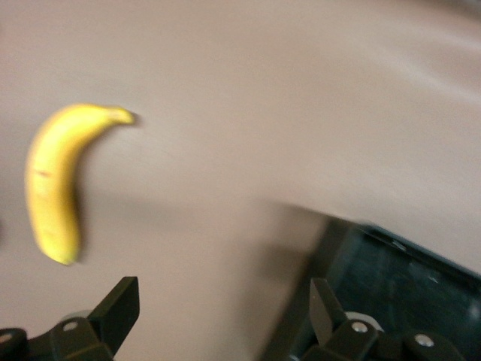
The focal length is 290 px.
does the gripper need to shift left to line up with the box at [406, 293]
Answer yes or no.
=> No
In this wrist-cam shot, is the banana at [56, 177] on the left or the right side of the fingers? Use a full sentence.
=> Measured against the claw, the banana at [56, 177] lies left.
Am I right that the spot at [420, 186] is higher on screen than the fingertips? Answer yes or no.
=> Yes.
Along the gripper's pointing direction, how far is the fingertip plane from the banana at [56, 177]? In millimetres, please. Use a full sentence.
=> The banana at [56, 177] lies ahead of the gripper tips, along the gripper axis, by 160mm.
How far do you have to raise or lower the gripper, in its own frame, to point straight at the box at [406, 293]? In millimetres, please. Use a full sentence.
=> The gripper's vertical error to the box at [406, 293], expressed in its own frame, is 88mm down.
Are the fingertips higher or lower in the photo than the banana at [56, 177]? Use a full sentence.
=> The fingertips are lower in the photo.
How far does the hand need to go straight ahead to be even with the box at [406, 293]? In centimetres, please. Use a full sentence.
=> The forward offset of the box at [406, 293] from the gripper's fingertips along the approach axis is 18.2cm.
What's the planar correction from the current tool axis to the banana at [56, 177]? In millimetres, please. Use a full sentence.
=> The in-plane displacement from the gripper axis to the banana at [56, 177] amounts to 195mm to the left and 56mm up.
